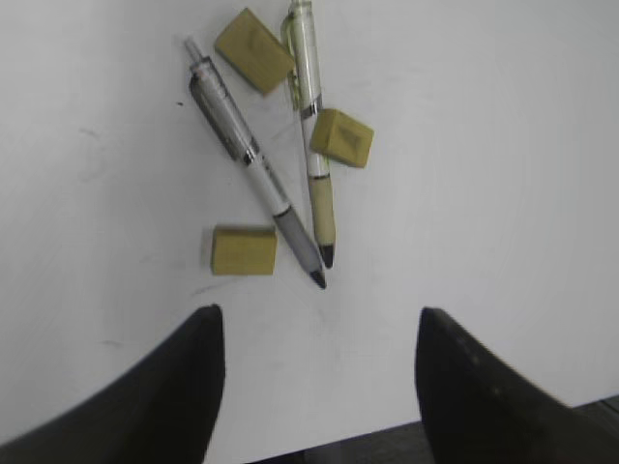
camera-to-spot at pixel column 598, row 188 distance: 0.328 m.
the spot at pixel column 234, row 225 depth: 0.250 m.
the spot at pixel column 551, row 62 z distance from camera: 0.285 m.
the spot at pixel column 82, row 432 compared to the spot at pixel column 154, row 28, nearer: The spot at pixel column 82, row 432.
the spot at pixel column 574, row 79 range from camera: 0.294 m.
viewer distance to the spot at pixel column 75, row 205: 0.221 m.
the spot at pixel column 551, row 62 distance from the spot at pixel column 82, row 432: 0.304 m.
